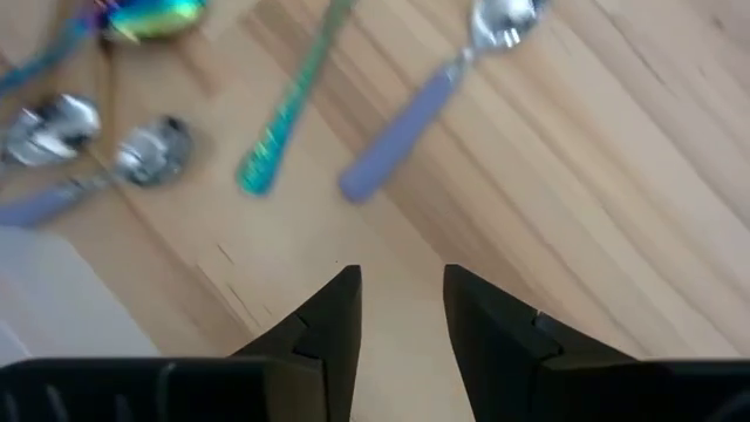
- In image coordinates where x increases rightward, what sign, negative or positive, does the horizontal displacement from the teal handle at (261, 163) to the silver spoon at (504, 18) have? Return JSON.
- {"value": "positive"}
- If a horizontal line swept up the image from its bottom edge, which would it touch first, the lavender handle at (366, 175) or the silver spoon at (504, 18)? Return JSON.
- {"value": "the lavender handle"}
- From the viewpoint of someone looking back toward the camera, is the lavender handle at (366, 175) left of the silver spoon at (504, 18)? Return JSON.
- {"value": "no"}
